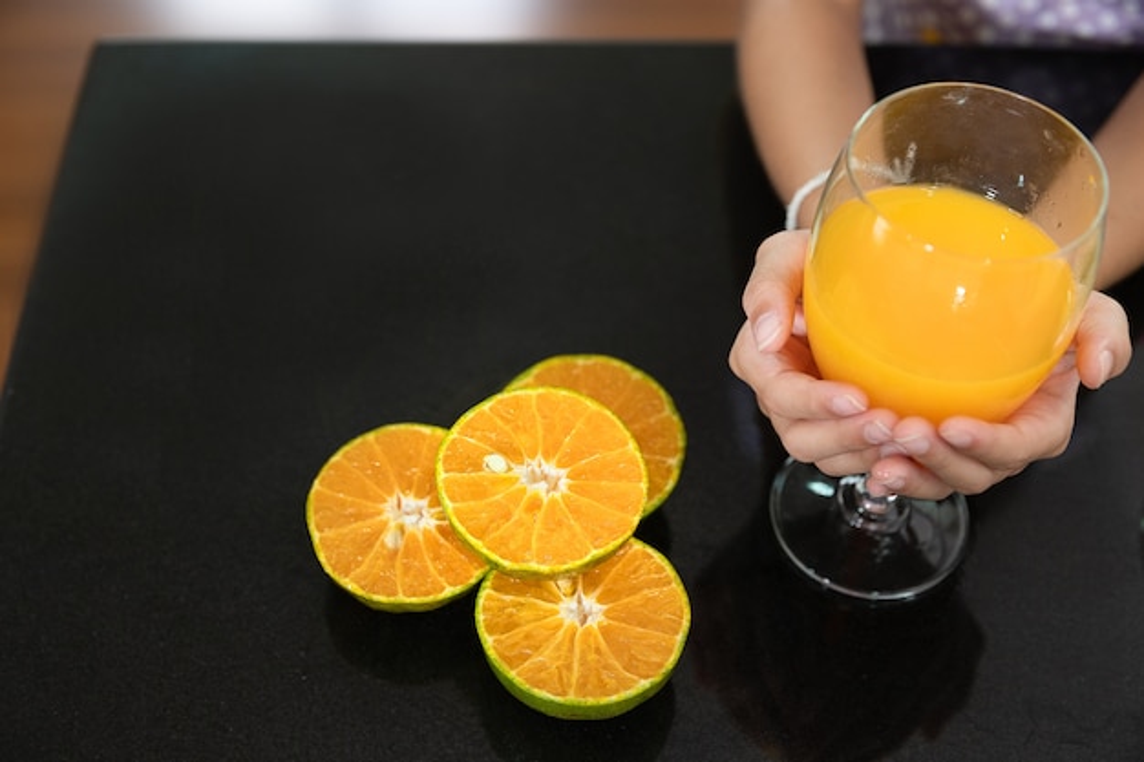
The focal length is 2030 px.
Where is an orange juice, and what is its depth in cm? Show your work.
Pixel: (936, 302)
Opposite edges: (808, 269), (1068, 335)
Apparent span = √((1068 − 808)² + (335 − 269)²) = 268 px
Actual span ≈ 7.4 cm
Distance from the camera = focal length × actual span ÷ apparent span = 2030 × 7.4 ÷ 268 = 56.1 cm
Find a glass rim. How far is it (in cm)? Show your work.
Pixel: (1006, 94)
Opposite edges: (847, 136), (1108, 187)
Apparent span = √((1108 − 847)² + (187 − 136)²) = 266 px
Actual span ≈ 7.1 cm
Distance from the camera = focal length × actual span ÷ apparent span = 2030 × 7.1 ÷ 266 = 54.2 cm
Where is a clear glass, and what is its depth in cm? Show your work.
Pixel: (936, 306)
Opposite edges: (845, 594), (1002, 90)
Apparent span = √((1002 − 845)² + (594 − 90)²) = 528 px
Actual span ≈ 15.0 cm
Distance from the camera = focal length × actual span ÷ apparent span = 2030 × 15.0 ÷ 528 = 57.7 cm
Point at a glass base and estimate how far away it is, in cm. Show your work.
Pixel: (865, 536)
Opposite edges: (772, 510), (960, 560)
Apparent span = √((960 − 772)² + (560 − 510)²) = 195 px
Actual span ≈ 6.1 cm
Distance from the camera = focal length × actual span ÷ apparent span = 2030 × 6.1 ÷ 195 = 63.5 cm
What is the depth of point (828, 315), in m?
0.574
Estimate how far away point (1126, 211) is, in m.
0.698
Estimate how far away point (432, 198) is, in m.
0.735
